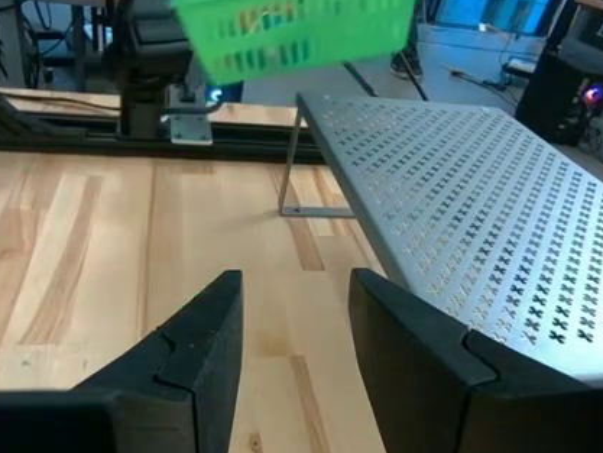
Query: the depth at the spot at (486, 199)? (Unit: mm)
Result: 330 mm
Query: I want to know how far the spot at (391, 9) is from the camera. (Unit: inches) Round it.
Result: 11 in
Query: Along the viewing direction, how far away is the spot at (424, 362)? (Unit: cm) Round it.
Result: 7 cm
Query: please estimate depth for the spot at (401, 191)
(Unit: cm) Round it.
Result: 32 cm
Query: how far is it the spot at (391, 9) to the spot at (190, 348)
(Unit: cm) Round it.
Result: 27 cm
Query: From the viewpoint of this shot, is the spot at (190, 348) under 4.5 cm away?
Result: no
